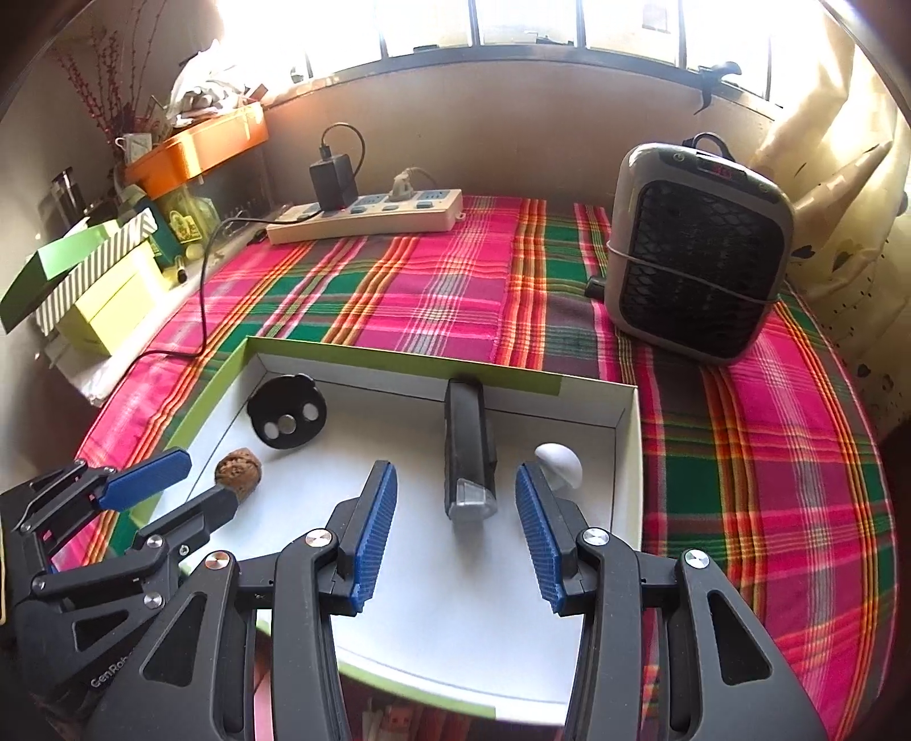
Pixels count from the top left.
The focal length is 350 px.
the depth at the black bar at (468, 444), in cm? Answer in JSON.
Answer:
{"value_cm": 15.2}
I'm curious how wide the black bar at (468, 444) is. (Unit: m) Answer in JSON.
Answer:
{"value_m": 0.022}
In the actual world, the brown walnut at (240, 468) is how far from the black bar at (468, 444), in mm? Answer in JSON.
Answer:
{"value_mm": 121}
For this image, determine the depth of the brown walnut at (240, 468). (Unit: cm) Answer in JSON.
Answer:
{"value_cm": 15.8}
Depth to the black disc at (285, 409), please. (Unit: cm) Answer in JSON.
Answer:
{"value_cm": 18.1}
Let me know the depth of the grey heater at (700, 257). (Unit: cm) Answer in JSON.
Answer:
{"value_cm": 15.4}
